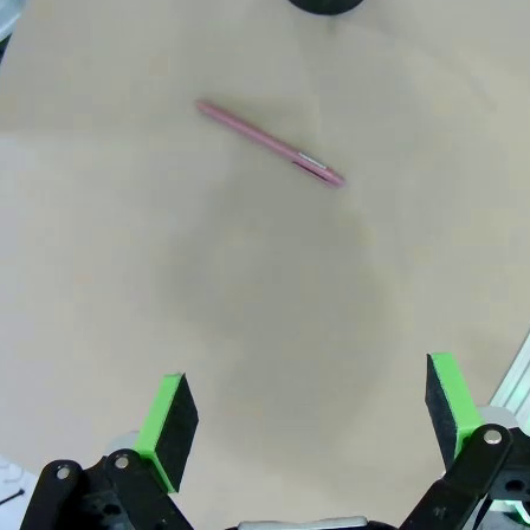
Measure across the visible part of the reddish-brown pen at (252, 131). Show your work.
Real size ≈ 14.6 cm
Endpoints: (196, 100), (345, 184)
Size in the image = √((345 - 196)² + (184 - 100)²) = 171 px
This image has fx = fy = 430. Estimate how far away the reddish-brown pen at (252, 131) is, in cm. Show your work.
Depth = focal length × real size / size in the image = 430 × 14.6 / 171 = 36.7 cm
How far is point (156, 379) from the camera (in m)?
0.401
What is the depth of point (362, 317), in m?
0.393
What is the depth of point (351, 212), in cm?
37.0
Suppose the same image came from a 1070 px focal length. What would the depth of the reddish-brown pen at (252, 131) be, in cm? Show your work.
Depth = focal length × real size / size in the image = 1070 × 14.6 / 171 = 91.4 cm
